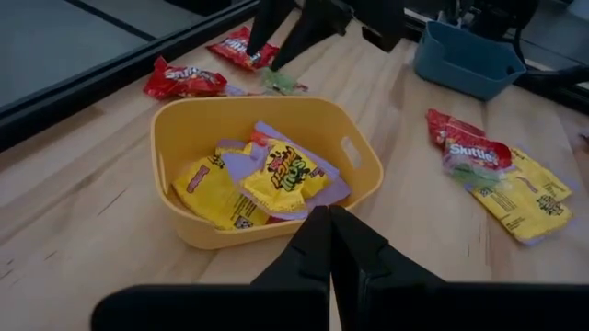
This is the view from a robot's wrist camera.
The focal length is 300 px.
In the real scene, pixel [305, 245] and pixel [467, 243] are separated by 25.3 cm, point to point.
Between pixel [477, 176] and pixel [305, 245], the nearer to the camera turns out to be pixel [305, 245].
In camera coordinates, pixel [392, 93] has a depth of 41.9 cm.
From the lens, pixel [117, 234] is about 20.1 cm away.
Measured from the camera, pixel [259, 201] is 19.3 cm away.
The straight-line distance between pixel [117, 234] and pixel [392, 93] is 37.0 cm.
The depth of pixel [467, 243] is 26.9 cm.
